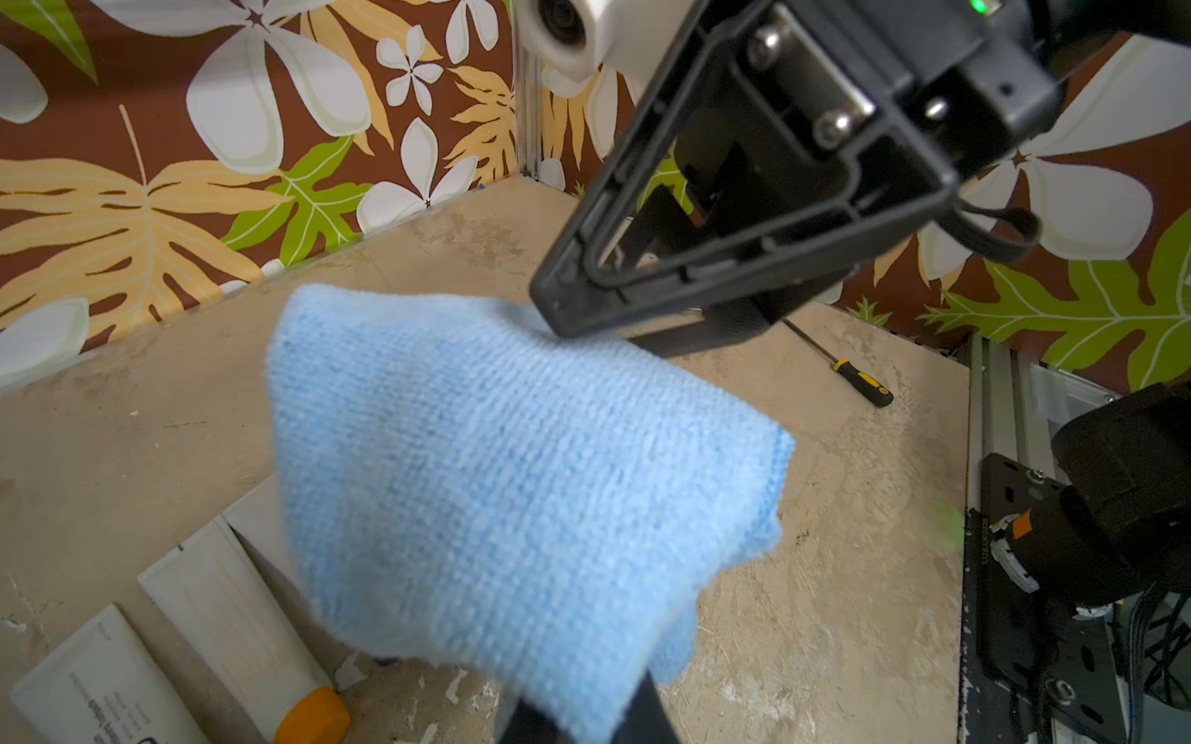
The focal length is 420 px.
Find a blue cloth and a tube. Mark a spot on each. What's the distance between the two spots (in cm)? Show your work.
Blue cloth: pixel (527, 484), depth ≈ 6.4 cm
Tube: pixel (205, 584), depth ≈ 26.2 cm
Difference across the image ≈ 25.9 cm
Depth difference = 26.2 - 6.4 = 19.8 cm
Total distance = √(difference across the image² + depth difference²) = √(25.9² + 19.8²) = 32.6 cm
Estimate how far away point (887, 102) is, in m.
0.079
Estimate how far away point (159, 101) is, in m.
0.383
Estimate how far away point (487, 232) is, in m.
0.599
